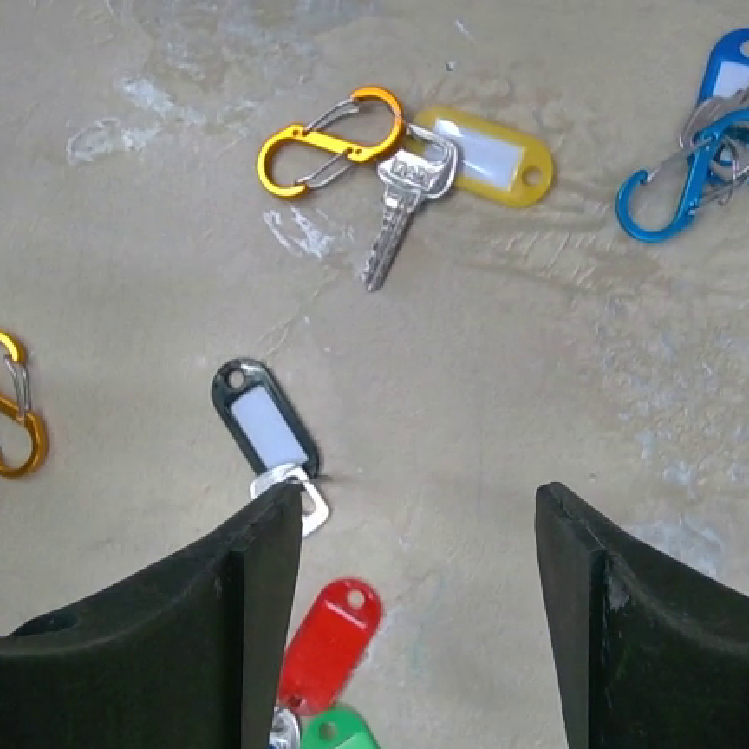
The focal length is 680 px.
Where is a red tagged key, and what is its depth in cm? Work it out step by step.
Pixel: (328, 647)
Edges: (289, 710), (366, 582)
Apparent size = √((366 - 289)² + (710 - 582)²) = 149 px
Physical size ≈ 5.0 cm
Depth = focal length × physical size / apparent size = 680 × 5.0 / 149 = 22.8 cm
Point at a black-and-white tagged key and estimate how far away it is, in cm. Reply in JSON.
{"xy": [257, 420], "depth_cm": 22.4}
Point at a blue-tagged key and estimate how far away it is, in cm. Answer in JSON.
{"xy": [737, 71], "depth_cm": 20.9}
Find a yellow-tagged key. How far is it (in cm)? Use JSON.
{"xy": [482, 153], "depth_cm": 21.6}
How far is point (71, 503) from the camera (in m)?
0.232
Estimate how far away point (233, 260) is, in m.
0.226
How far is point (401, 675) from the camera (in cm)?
22.3
